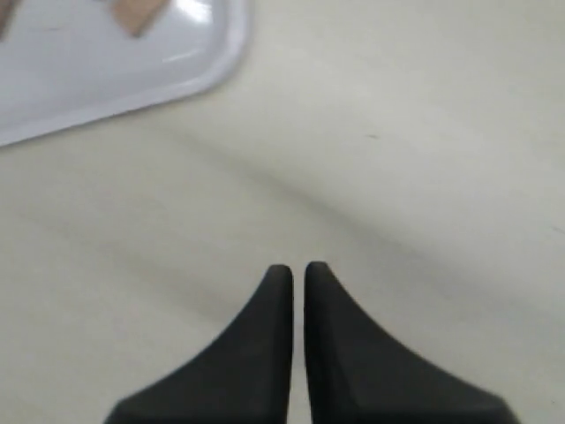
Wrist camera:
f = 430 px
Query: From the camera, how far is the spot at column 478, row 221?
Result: 8.6 inches or so.
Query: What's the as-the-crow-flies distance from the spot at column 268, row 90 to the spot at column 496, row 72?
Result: roughly 4.2 inches
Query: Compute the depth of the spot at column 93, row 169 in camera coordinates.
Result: I'd say 9.1 inches.
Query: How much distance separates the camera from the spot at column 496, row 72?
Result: I'd estimate 8.0 inches.
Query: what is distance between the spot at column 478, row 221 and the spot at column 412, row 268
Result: About 1.6 inches, straight-line.
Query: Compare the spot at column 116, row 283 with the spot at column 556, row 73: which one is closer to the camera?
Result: The closer one is the spot at column 556, row 73.
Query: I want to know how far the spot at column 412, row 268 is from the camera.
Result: Its depth is about 8.9 inches.
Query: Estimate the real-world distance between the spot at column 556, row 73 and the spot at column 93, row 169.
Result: Approximately 9.1 inches.
